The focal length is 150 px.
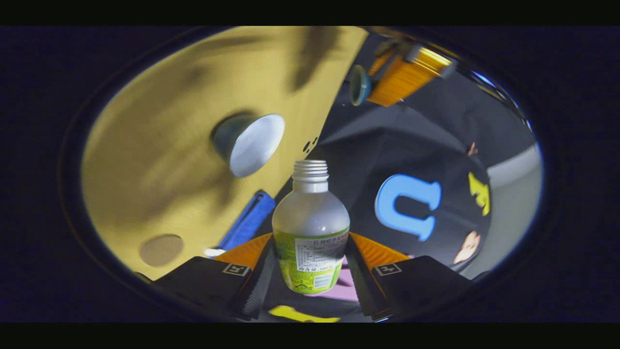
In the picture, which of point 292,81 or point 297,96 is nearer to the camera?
point 292,81

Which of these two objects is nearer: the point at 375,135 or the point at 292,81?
the point at 292,81

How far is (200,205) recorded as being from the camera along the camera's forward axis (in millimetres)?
161

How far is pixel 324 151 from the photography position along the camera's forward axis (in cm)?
67.6

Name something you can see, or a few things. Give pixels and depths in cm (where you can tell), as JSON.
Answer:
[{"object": "table", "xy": [160, 160]}, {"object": "water bottle", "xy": [310, 233]}, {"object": "coaster", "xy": [161, 250]}, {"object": "blue cloth", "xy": [250, 221], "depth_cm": 37.1}, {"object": "lid", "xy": [360, 85]}, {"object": "teacup", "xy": [250, 143]}]

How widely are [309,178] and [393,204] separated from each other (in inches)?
20.78

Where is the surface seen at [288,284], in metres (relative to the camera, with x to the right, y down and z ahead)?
(-0.024, 0.124, 0.124)

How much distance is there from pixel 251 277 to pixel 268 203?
14.85 inches

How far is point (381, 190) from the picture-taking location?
54.4cm

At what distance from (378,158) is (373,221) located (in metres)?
0.343

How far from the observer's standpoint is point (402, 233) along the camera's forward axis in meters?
0.452

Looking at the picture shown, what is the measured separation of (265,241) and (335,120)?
711mm

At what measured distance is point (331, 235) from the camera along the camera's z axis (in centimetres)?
10.3

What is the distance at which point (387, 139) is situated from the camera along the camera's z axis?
1.926 ft

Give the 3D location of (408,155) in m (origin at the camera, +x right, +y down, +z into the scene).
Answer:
(0.466, -0.164, 0.565)

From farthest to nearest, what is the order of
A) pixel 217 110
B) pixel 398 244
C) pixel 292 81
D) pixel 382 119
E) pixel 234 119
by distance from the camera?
pixel 382 119, pixel 398 244, pixel 292 81, pixel 234 119, pixel 217 110

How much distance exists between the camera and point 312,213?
104 millimetres

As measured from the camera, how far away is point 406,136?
1.772ft
